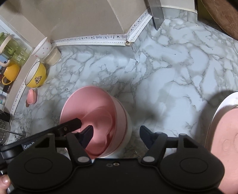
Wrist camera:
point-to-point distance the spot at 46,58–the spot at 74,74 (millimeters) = 211
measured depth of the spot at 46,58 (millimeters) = 403
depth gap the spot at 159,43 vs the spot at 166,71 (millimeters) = 37
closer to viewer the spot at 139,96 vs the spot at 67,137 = spot at 67,137
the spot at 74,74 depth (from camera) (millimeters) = 349
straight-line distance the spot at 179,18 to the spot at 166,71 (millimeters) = 254
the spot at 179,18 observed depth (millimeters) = 262
